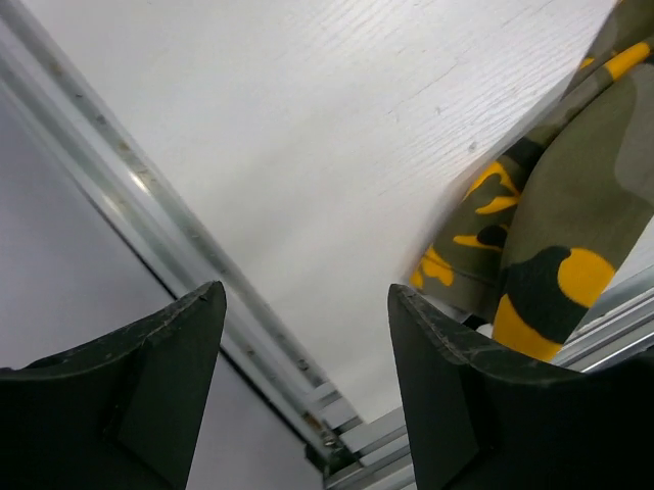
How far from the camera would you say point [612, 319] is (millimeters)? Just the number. 278
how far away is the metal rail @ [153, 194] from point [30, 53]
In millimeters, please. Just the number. 100
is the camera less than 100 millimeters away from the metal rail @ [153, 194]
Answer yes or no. no
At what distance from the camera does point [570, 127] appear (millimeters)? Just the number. 206
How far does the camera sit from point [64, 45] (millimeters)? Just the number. 205
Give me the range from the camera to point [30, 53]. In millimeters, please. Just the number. 223
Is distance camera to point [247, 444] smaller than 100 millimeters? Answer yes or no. no
